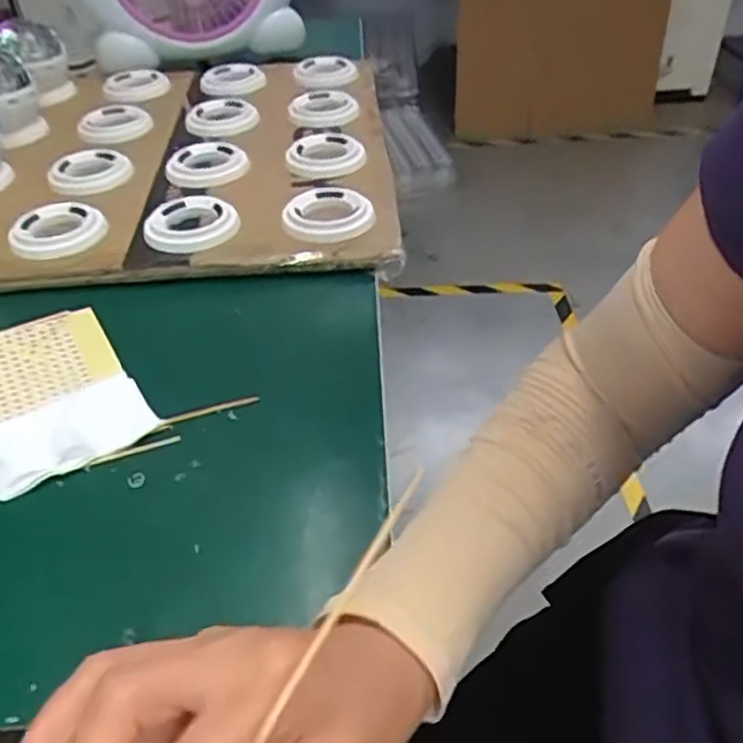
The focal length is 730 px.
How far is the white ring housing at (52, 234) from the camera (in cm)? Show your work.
Endpoints: (7, 240), (107, 221)
Physical size ≈ 7.9 cm
Size in the image = sqrt((107 - 7)^2 + (240 - 221)^2) = 102 px
Distance = focal length * physical size / size in the image = 730 * 7.9 / 102 = 56.5 cm
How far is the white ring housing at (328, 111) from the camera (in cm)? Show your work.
Endpoints: (288, 111), (359, 106)
Physical size ≈ 7.3 cm
Size in the image = sqrt((359 - 288)^2 + (111 - 106)^2) = 71 px
Distance = focal length * physical size / size in the image = 730 * 7.3 / 71 = 75.1 cm
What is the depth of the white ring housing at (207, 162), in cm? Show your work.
Endpoints: (164, 170), (249, 160)
Physical size ≈ 7.6 cm
Size in the image = sqrt((249 - 164)^2 + (170 - 160)^2) = 86 px
Distance = focal length * physical size / size in the image = 730 * 7.6 / 86 = 64.5 cm
